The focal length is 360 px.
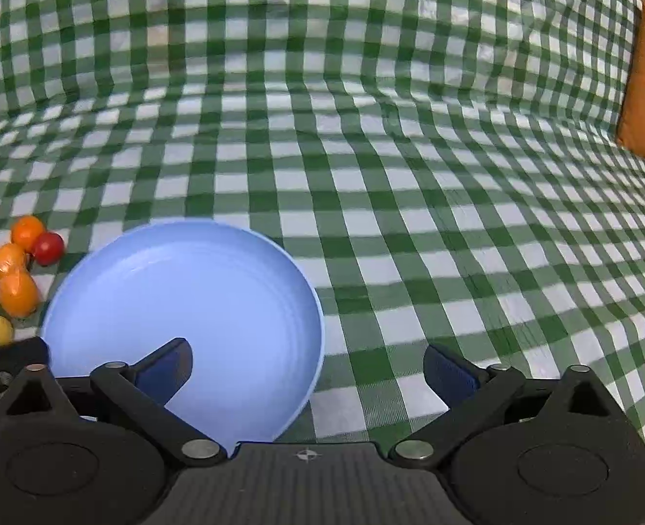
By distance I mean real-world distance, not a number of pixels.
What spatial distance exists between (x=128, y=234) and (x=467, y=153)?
0.426 metres

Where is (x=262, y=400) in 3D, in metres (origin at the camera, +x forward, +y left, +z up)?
(0.217, 0.037, -0.088)

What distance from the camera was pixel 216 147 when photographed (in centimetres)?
38.6

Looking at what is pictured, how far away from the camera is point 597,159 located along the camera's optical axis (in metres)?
0.549

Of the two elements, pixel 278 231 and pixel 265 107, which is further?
pixel 265 107

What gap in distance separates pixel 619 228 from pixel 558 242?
188 mm

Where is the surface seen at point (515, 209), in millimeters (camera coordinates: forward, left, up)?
(384, -229, 62)

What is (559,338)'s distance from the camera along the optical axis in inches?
10.75

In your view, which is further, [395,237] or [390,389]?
[395,237]

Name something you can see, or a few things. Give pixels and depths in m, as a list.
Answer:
- plate (196, 282): 0.268 m

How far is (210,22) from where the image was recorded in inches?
17.06

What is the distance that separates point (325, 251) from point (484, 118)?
405 millimetres

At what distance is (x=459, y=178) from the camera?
1.337 feet

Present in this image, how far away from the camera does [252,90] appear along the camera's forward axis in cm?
47.4

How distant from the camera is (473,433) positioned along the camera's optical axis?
62mm

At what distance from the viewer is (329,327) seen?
0.266 meters

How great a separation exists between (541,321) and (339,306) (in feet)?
0.619

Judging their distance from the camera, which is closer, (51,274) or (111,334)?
(111,334)
